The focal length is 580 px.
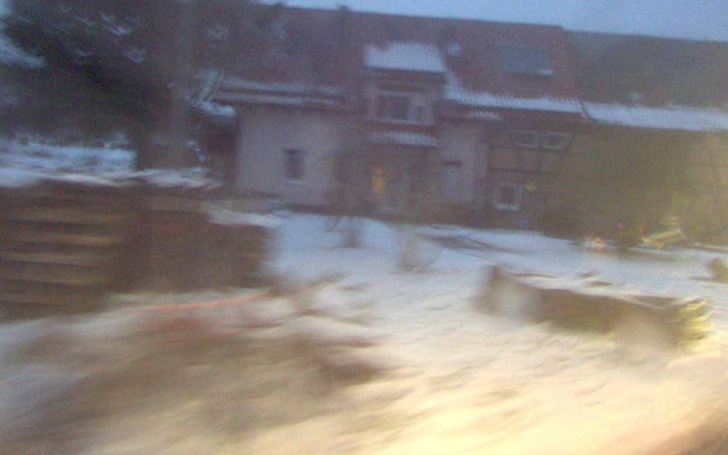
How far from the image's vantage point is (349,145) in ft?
41.1

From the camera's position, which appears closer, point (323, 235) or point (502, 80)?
point (323, 235)

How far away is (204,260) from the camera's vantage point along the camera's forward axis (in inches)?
324

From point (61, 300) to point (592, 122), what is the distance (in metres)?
21.3

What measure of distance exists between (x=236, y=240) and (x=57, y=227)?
8.23 ft

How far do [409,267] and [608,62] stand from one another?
66.6 ft

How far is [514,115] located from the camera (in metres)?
22.8

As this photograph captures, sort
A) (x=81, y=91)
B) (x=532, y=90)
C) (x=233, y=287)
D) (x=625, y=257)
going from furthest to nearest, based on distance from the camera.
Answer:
(x=532, y=90), (x=81, y=91), (x=625, y=257), (x=233, y=287)

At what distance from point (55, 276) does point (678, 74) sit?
1044 inches

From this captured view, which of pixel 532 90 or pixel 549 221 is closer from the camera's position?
pixel 549 221

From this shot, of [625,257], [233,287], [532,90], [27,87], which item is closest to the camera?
[233,287]

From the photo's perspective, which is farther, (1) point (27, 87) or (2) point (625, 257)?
(1) point (27, 87)

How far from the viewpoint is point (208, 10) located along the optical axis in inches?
85.3

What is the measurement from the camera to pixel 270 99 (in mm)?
22524

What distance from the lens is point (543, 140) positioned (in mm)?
23336

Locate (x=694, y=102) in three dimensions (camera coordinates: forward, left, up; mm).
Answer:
(24549, -13774, 5028)

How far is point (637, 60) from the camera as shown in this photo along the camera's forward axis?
2613 cm

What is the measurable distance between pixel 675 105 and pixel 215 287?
22.8m

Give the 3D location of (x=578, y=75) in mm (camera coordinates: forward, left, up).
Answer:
(25365, -9317, 6364)

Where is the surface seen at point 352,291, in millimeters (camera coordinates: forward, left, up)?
(8442, 172, -885)

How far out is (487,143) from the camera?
23.4m

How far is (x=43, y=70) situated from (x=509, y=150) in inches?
707

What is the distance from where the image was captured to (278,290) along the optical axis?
8.01m
